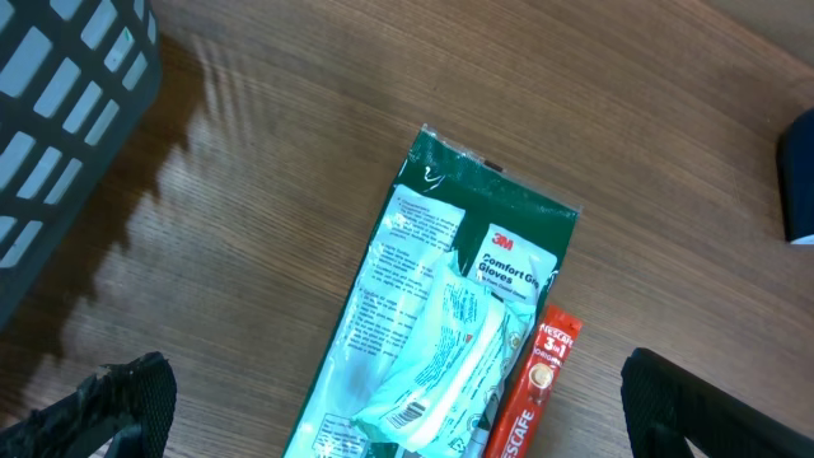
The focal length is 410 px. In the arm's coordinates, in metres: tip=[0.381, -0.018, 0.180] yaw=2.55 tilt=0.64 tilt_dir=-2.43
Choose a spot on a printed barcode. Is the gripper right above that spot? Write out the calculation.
Printed barcode: at (400, 420)
Where the gripper would land: (352, 322)
Gap right in the image ≈ 0.028 m
Gap up in the image ≈ -0.054 m
Image right, in the arm's axes = (cos(yaw), sin(yaw)) = (cos(2.55), sin(2.55)) = (-0.830, 0.558)
Image up, in the arm's axes = (-sin(yaw), cos(yaw)) = (-0.558, -0.830)
Move = gap right · image right + gap up · image up = 0.028 · (-0.830, 0.558) + (-0.054) · (-0.558, -0.830) = (0.007, 0.060) m
Target = tip + move = (0.381, -0.018) + (0.007, 0.060) = (0.388, 0.042) m
Distance to move = √(0.007² + 0.060²) = 0.060 m
Lined up (within 0.02 m)? 0.060 ≥ 0.02, so no
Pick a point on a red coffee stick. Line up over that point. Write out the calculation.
Red coffee stick: at (557, 331)
Where the gripper would land: (352, 322)
Gap right in the image ≈ 0.151 m
Gap up in the image ≈ -0.007 m
Image right, in the arm's axes = (cos(yaw), sin(yaw)) = (cos(2.55), sin(2.55)) = (-0.830, 0.558)
Image up, in the arm's axes = (-sin(yaw), cos(yaw)) = (-0.558, -0.830)
Move = gap right · image right + gap up · image up = 0.151 · (-0.830, 0.558) + (-0.007) · (-0.558, -0.830) = (-0.121, 0.090) m
Target = tip + move = (0.381, -0.018) + (-0.121, 0.090) = (0.260, 0.072) m
Distance to move = √((-0.121)² + 0.090²) = 0.151 m
Lined up to begin with (within 0.02 m)? 0.151 ≥ 0.02, so no
